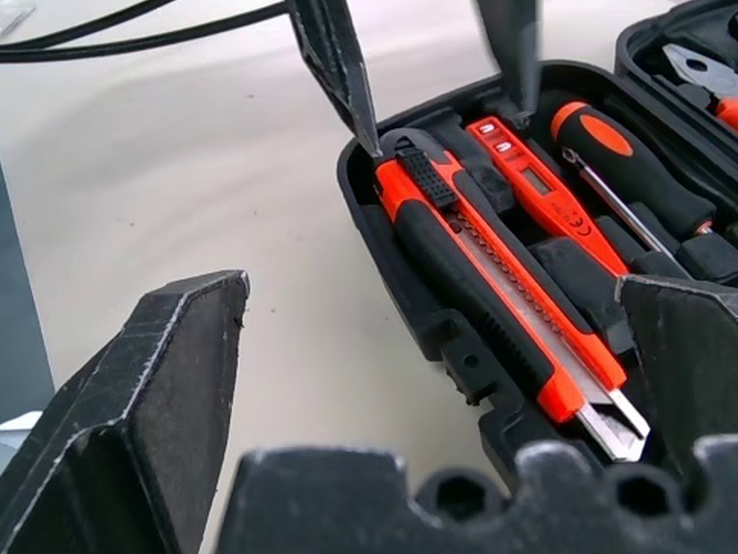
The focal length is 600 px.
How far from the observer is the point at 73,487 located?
0.188ft

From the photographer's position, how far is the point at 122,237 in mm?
285

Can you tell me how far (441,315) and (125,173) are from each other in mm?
191

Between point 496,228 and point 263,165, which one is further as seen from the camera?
point 263,165

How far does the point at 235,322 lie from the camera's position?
0.326ft

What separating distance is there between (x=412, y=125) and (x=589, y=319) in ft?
0.40

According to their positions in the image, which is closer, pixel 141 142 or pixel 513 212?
pixel 513 212

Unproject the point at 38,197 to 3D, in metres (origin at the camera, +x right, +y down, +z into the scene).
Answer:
(-0.164, -0.040, 0.306)

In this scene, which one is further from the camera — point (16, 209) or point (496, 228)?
point (16, 209)

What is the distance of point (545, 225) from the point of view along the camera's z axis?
0.24m

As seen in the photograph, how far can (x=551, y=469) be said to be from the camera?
0.161 feet

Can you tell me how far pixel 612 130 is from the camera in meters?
0.26

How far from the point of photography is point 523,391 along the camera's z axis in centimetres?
19.5

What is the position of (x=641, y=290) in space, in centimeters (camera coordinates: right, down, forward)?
(4.3, 0.2, 9.3)

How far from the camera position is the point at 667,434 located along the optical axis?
0.09 metres

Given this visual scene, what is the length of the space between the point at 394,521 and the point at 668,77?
1.002 ft

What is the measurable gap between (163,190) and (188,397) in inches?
9.73

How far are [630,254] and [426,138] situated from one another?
9.8 cm

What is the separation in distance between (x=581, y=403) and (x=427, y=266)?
7.3 centimetres

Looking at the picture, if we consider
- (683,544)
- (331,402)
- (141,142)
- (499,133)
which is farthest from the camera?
(141,142)

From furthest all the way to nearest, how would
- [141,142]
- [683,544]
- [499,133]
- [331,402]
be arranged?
[141,142], [499,133], [331,402], [683,544]

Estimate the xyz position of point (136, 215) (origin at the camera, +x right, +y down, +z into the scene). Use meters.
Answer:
(-0.110, -0.029, 0.293)

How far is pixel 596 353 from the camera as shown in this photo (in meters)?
0.20
